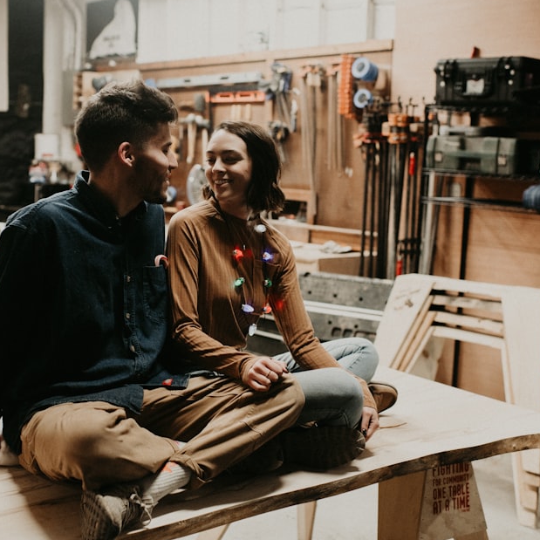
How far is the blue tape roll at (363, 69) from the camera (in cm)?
469.1
